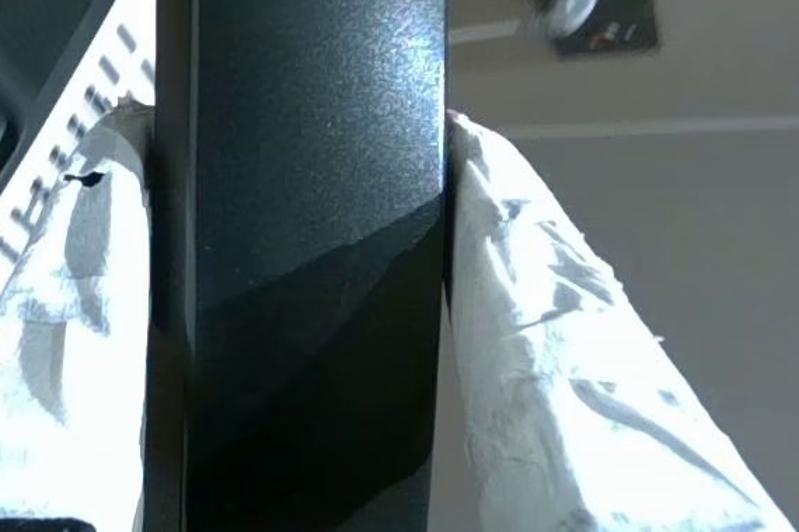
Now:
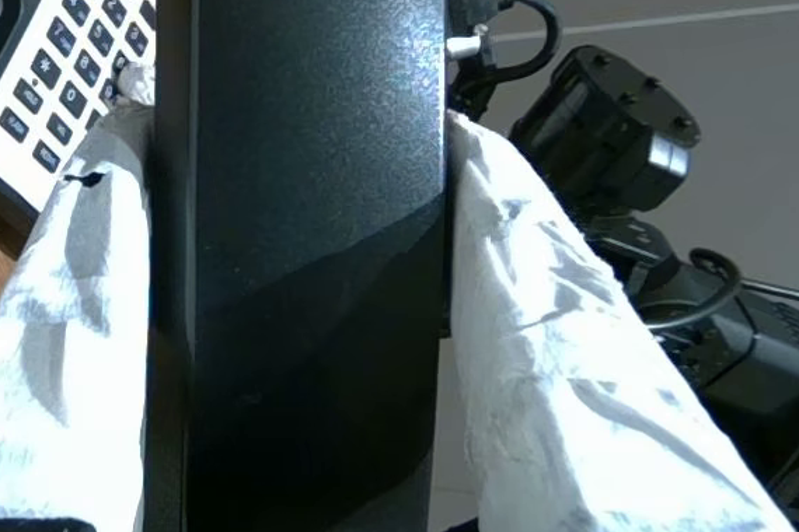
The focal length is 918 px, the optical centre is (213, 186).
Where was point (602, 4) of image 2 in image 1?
[637, 109]
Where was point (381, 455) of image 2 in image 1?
on the gripper
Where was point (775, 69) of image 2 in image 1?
out of view
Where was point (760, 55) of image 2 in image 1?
out of view
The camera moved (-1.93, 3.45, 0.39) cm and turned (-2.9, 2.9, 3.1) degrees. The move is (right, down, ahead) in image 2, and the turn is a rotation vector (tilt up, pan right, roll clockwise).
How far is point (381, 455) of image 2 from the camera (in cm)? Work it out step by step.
Same point in image 1: it moves with the camera, so can't triangulate
Depth by eye ≈ 9.5 cm
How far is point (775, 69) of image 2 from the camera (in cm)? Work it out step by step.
Same point in image 1: out of view, so can't triangulate
Depth by eye ≈ 88.4 cm
